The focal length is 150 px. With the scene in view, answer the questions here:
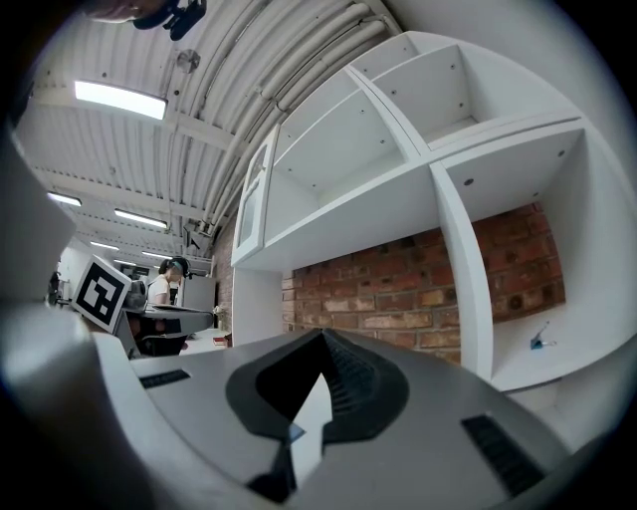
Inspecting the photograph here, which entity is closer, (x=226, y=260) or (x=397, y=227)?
(x=397, y=227)

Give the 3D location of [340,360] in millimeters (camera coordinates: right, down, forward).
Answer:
(12, 63, 80)

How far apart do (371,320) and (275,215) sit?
0.462 m

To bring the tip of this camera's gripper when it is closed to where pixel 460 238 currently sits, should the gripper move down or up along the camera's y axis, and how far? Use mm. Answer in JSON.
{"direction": "up", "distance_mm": 71}

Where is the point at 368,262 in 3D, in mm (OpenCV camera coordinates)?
(163, 23, 506)

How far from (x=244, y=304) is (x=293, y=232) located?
441 millimetres

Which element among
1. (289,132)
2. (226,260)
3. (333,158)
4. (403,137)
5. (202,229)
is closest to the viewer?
(403,137)

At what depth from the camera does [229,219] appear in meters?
2.339

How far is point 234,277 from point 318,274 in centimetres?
35.9

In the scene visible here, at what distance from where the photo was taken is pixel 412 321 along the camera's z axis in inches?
14.74

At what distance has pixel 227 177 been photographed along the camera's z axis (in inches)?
72.70

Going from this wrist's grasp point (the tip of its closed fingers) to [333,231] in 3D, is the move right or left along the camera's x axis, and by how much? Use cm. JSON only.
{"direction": "right", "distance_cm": 3.4}

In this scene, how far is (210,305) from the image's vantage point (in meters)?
1.927

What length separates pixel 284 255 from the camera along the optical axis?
1.551ft

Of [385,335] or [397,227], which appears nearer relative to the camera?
[397,227]

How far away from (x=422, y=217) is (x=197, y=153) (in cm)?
251.7

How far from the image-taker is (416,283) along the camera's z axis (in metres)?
0.387

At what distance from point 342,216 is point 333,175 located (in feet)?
1.212

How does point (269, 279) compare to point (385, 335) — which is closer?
point (385, 335)

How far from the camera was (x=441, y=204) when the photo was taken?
0.588 feet

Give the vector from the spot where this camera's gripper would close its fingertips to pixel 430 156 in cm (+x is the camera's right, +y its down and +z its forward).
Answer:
(14.2, -17.6, 3.7)

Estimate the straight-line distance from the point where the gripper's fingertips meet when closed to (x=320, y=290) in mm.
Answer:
538

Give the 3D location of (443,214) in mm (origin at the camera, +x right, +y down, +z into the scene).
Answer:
(188, -64, 191)

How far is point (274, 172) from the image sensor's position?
0.493m

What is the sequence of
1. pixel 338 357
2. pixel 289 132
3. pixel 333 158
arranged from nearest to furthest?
1. pixel 338 357
2. pixel 333 158
3. pixel 289 132

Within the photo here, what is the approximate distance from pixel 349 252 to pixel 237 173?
1705 millimetres

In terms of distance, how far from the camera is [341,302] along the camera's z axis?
55.4 cm
